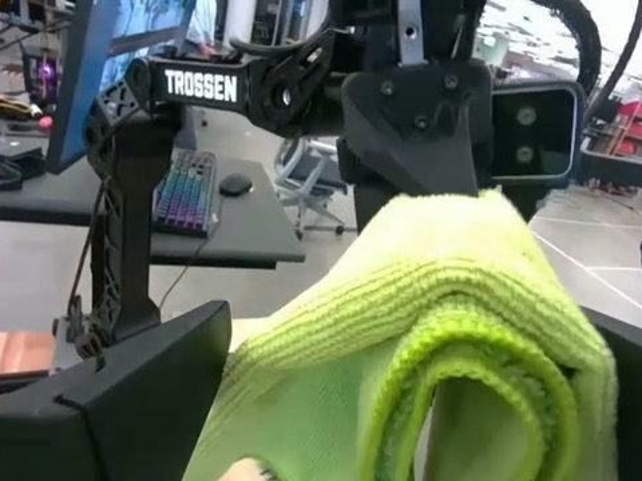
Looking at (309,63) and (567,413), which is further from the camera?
(309,63)

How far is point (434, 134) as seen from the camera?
15.3 cm

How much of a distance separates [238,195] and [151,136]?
0.72 meters

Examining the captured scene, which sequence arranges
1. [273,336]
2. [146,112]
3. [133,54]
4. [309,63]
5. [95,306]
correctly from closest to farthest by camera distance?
[273,336] → [309,63] → [146,112] → [95,306] → [133,54]

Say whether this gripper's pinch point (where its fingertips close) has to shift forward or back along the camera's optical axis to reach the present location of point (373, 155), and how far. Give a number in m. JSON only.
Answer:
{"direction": "forward", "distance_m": 0.051}

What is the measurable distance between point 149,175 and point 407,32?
15.10 inches

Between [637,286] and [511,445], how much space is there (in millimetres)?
4209

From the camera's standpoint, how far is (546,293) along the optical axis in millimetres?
75

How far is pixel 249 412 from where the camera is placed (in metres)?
0.10

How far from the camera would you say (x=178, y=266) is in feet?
2.98

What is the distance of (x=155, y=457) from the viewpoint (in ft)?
0.25

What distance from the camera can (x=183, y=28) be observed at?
114.3cm

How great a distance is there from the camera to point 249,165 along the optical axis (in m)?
1.40

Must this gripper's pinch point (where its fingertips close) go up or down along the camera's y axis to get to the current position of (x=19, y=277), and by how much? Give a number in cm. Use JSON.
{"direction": "down", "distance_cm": 14.1}

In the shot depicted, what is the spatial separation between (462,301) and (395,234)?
0.03 m

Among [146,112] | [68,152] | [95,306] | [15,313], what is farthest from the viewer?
[15,313]

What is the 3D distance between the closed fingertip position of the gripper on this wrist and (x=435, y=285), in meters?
0.03

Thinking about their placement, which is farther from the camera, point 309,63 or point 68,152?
point 68,152

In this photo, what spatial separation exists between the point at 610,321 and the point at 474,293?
1.38 inches

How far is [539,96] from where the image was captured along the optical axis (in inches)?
7.49

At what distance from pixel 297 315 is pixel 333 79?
8.59 inches

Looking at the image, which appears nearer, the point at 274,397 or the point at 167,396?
the point at 167,396

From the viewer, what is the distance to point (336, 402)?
0.10m

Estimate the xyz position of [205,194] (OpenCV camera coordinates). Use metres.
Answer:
(-0.281, -0.113, 1.086)

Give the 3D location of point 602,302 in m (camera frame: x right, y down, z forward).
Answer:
(2.067, 0.457, 3.008)

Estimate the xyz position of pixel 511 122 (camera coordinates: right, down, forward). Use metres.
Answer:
(0.089, -0.056, 0.197)

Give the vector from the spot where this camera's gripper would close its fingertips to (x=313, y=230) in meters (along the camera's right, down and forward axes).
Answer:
(-0.064, -0.089, 2.931)
